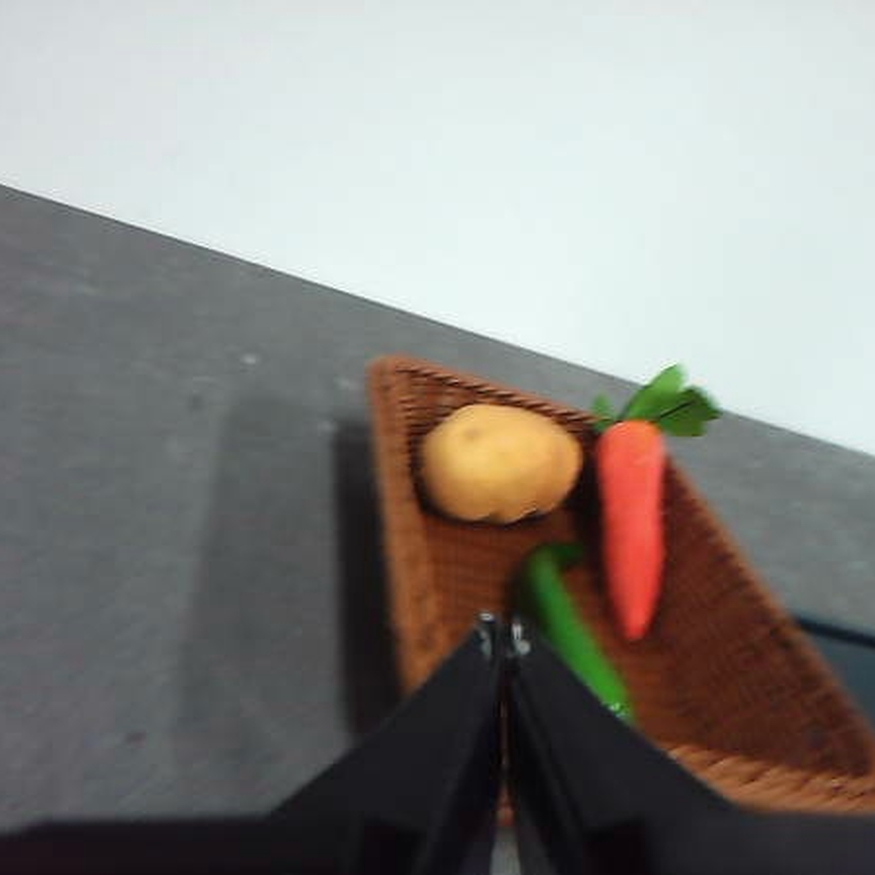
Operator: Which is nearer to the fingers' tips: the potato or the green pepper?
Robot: the green pepper
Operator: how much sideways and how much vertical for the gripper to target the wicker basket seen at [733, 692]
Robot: right by 10.0cm, down by 15.9cm
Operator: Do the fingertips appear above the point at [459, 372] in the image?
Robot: no
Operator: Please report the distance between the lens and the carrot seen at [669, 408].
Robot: 52.4cm
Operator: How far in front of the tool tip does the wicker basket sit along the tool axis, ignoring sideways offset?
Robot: 22.7cm
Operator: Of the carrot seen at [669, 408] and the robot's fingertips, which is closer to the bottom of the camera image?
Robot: the robot's fingertips
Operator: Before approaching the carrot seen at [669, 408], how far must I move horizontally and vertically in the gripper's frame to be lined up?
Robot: right by 9.7cm, down by 7.9cm
